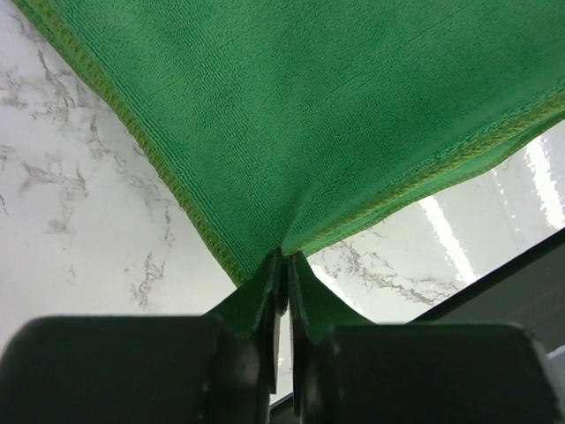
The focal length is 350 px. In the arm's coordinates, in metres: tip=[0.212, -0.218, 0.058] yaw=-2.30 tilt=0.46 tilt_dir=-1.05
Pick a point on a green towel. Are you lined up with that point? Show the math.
Green towel: pixel (293, 121)
Where the gripper would land: (280, 243)
Offset right in the picture ~ 0.009 m
Offset up in the picture ~ 0.051 m
Picture right, in the arm's axes = (cos(yaw), sin(yaw)) = (cos(-2.30), sin(-2.30)) = (-0.666, -0.746)
Picture up, in the arm's axes = (-sin(yaw), cos(yaw)) = (0.746, -0.666)
Move = offset right * picture right + offset up * picture up = 0.009 * (-0.666, -0.746) + 0.051 * (0.746, -0.666) = (0.032, -0.041) m
Target = tip + move = (0.212, -0.218) + (0.032, -0.041) = (0.244, -0.259) m
Distance to move = sqrt(0.032**2 + (-0.041)**2) = 0.052 m
Lined up (within 0.02 m)? 0.052 >= 0.02, so no
